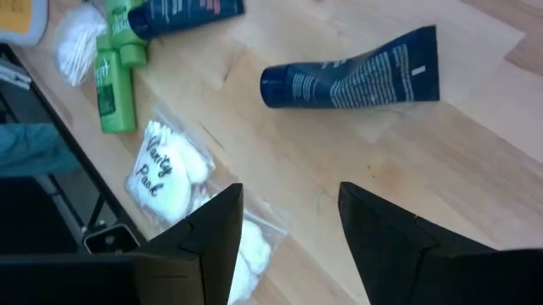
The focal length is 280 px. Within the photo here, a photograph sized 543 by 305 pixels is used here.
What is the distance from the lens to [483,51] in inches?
5.54

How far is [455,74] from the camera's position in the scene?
0.15 meters

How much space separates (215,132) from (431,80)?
16.2 cm

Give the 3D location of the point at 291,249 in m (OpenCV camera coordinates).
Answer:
(0.015, 0.073, 0.210)

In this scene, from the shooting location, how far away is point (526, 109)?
13.5cm

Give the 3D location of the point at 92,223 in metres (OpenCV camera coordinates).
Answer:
(-1.293, 0.509, 1.982)

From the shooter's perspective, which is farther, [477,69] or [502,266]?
[477,69]

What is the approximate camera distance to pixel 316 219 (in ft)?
0.65

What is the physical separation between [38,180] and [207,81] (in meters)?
2.80

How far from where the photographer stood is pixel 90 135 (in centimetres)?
33.9

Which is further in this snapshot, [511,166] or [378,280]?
[511,166]

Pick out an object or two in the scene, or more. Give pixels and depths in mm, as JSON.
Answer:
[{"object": "dark squeeze tube", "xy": [357, 69], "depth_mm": 147}]

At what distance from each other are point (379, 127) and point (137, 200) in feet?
0.74

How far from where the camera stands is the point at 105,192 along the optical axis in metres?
0.34

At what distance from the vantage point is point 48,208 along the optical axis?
2.13 m

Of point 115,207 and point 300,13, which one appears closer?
point 300,13

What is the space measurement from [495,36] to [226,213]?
0.16 meters

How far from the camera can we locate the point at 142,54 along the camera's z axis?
0.26 m
